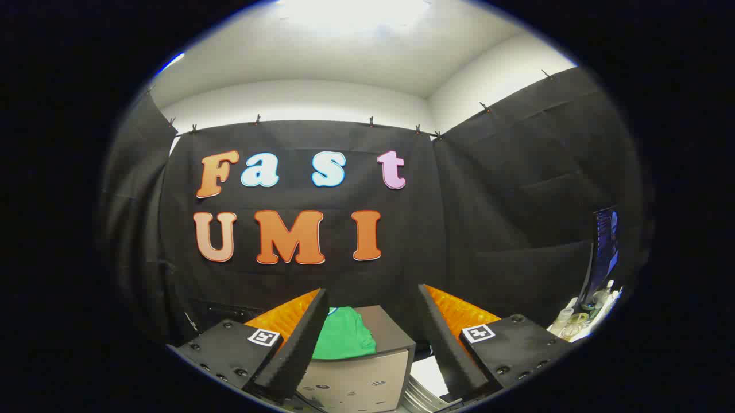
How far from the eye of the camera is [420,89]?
6.146 feet

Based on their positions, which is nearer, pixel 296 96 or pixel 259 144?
pixel 259 144

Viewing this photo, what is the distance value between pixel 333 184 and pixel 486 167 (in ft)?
3.180

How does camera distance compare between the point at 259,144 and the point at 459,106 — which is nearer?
the point at 259,144

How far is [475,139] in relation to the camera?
1.073 metres

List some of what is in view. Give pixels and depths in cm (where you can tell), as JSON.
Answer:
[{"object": "monitor", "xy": [603, 252]}, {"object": "black cloth wall", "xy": [488, 229], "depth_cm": 98.0}, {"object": "washing machine", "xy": [367, 373]}, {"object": "green garment", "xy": [343, 341], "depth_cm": 39.0}]

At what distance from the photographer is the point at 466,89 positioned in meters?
1.370

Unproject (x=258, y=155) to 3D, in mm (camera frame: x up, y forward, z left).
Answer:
(424, 979, 721)

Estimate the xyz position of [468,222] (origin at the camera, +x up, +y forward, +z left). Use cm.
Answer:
(-6.5, 112.9, -63.3)

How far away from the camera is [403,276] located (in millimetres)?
1120

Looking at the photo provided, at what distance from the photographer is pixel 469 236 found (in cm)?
110.3

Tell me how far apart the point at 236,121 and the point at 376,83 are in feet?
5.496

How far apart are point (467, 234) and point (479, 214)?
0.553ft

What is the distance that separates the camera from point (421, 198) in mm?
1284

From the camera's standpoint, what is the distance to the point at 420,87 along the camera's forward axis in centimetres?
183.8

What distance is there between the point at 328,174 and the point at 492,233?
107.1 cm

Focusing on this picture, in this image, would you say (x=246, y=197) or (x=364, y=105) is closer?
(x=246, y=197)

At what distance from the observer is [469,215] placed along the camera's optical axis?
3.676 ft
